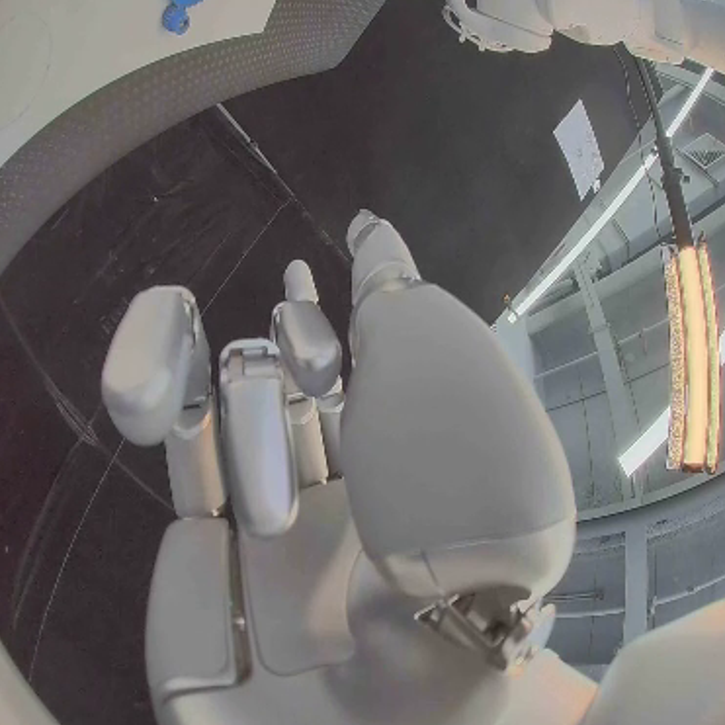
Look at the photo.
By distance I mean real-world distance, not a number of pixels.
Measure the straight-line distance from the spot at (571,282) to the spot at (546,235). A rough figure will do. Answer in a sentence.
distance from the spot at (571,282) to the spot at (546,235) is roughly 196 centimeters
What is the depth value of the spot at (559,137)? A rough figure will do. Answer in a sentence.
The range from the camera to the spot at (559,137) is 70 centimeters.
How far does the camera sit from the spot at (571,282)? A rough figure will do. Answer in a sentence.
As far as I can tell, the spot at (571,282) is 222 centimeters from the camera.
